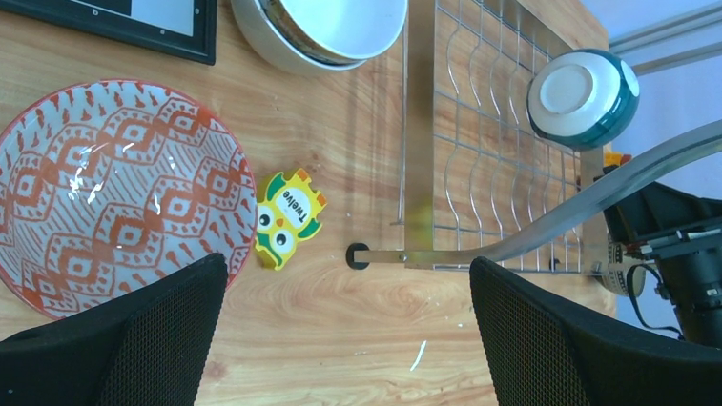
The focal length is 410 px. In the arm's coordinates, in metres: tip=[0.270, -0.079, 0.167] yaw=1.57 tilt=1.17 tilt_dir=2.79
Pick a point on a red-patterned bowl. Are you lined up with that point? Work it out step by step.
Red-patterned bowl: pixel (116, 189)
Where the gripper would land if lowered vertically: (241, 264)
Gap right in the image ≈ -0.055 m
Gap up in the image ≈ 0.040 m
Image right, in the arm's axes = (cos(yaw), sin(yaw)) = (cos(1.57), sin(1.57)) = (0.001, 1.000)
Image up, in the arm's axes = (-sin(yaw), cos(yaw)) = (-1.000, 0.001)
Move = gap right × image right + gap up × image up = -0.055 × (0.001, 1.000) + 0.040 × (-1.000, 0.001) = (-0.040, -0.055) m
Goal = tip + move = (0.270, -0.079) + (-0.040, -0.055) = (0.230, -0.134) m
Distance to move = √((-0.040)² + (-0.055)²) = 0.068 m
Lined up (within 0.02 m)? 0.068 ≥ 0.02, so no
